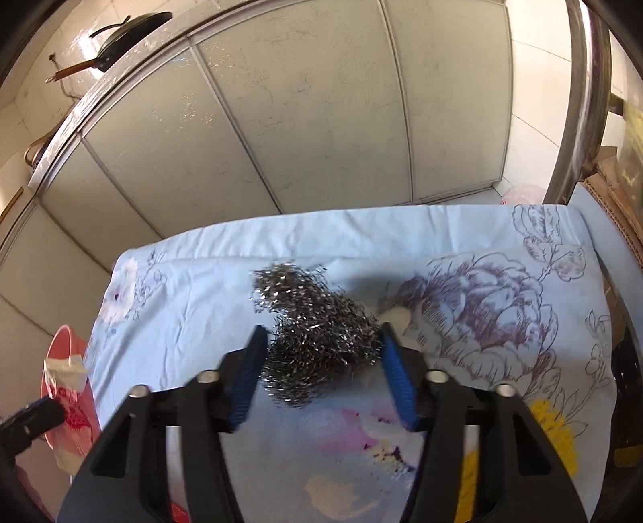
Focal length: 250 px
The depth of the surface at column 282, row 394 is 11 centimetres.
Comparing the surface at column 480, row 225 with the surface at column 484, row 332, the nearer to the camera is the surface at column 484, row 332.
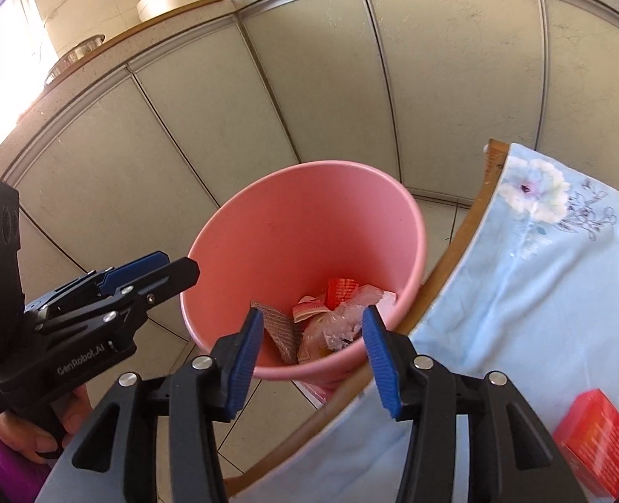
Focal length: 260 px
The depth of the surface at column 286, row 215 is 32 centimetres.
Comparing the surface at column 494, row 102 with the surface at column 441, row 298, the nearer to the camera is the surface at column 441, row 298.
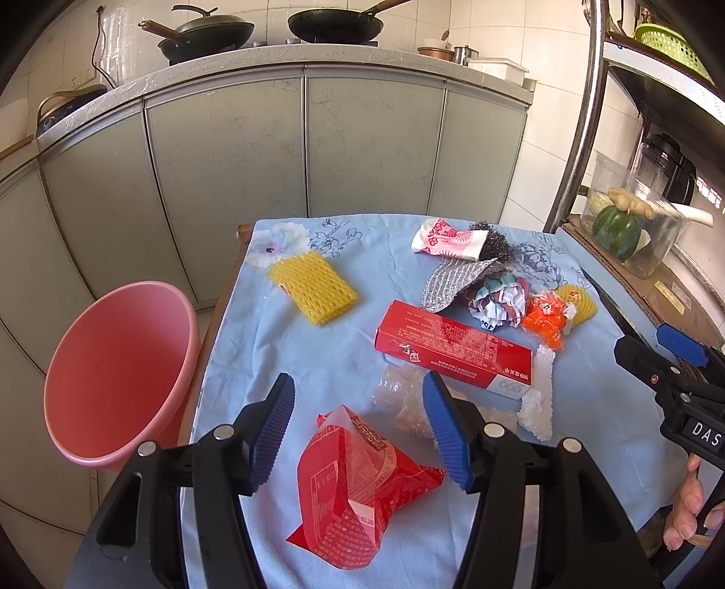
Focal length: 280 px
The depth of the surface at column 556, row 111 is 58 centimetres.
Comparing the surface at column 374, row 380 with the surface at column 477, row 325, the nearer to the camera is the surface at column 374, row 380.
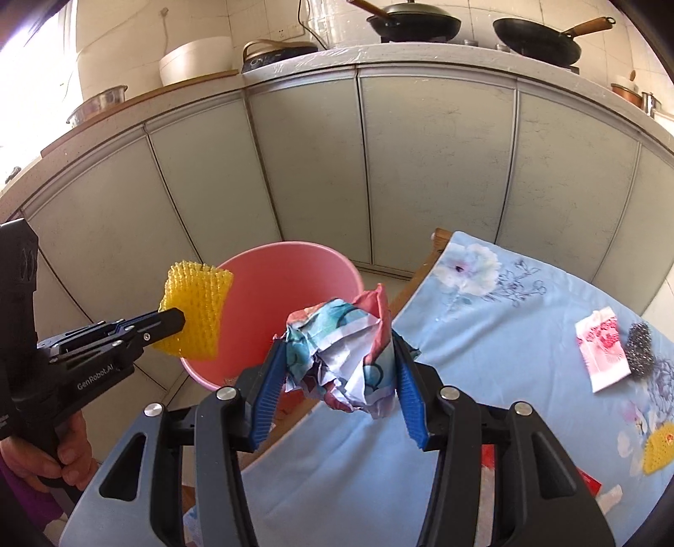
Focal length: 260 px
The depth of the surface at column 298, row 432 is 17 centimetres.
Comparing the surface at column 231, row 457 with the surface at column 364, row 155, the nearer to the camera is the surface at column 231, row 457.
